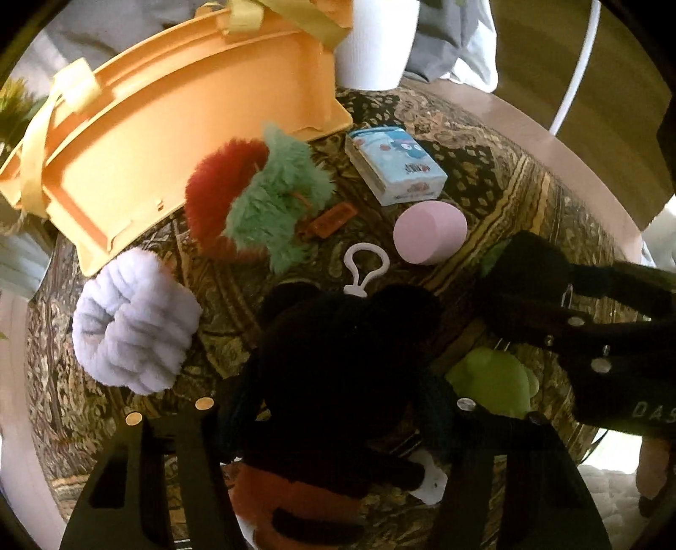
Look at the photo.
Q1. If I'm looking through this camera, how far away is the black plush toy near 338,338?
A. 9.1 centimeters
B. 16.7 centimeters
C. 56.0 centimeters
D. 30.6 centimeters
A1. A

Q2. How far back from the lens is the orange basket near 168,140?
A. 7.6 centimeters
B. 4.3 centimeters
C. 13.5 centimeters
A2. C

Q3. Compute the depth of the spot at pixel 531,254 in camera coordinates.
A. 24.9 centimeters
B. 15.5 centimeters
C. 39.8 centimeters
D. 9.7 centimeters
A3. D

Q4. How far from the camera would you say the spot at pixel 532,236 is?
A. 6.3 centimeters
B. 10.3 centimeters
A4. B

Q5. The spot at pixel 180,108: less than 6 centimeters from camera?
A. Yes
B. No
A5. B

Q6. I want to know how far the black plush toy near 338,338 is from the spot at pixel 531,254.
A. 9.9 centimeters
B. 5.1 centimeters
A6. A

